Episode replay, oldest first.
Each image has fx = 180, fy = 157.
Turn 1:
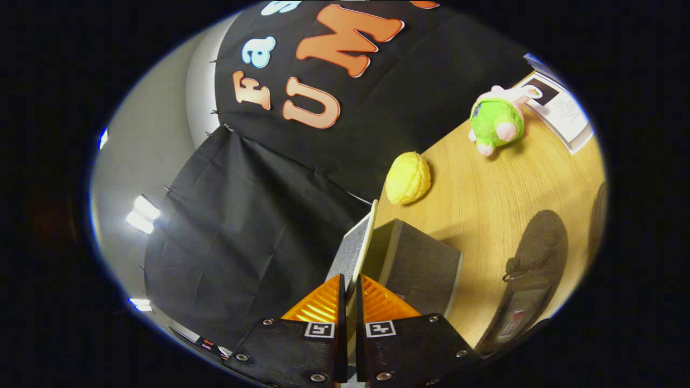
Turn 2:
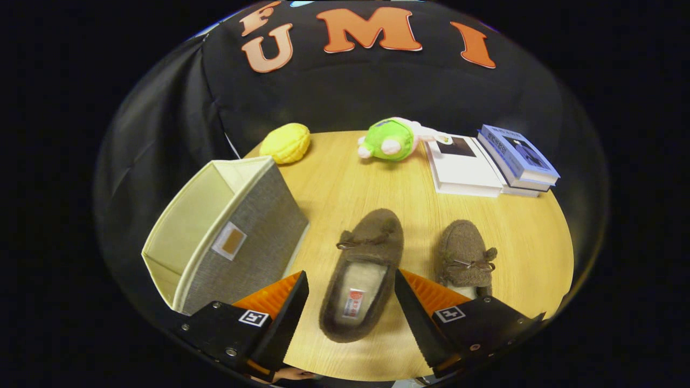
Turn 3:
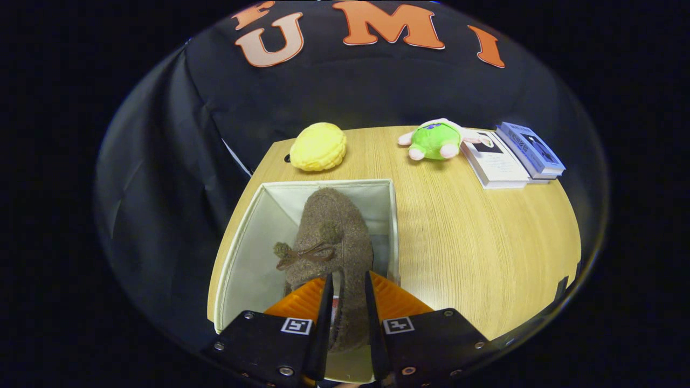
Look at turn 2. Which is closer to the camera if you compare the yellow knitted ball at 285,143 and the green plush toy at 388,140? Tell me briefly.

The green plush toy is in front.

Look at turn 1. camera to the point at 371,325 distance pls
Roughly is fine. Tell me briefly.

It's 6 centimetres away.

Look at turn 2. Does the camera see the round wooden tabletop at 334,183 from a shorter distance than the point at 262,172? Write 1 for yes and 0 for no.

0

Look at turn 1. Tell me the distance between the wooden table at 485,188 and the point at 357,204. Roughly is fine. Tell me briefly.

approx 82 centimetres

